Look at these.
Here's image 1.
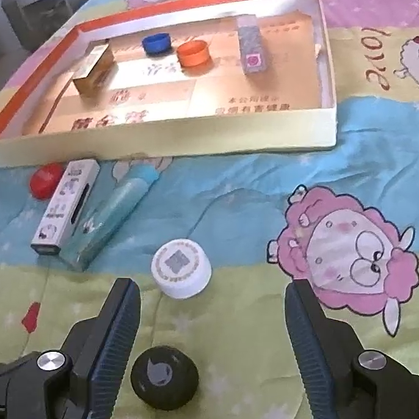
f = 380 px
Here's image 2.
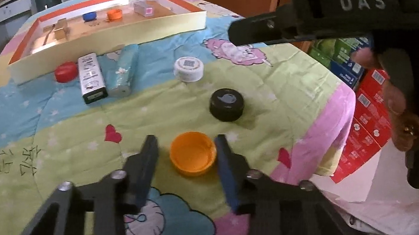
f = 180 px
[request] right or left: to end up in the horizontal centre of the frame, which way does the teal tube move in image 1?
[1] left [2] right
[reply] [2]
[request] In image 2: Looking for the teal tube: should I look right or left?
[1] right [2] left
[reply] [2]
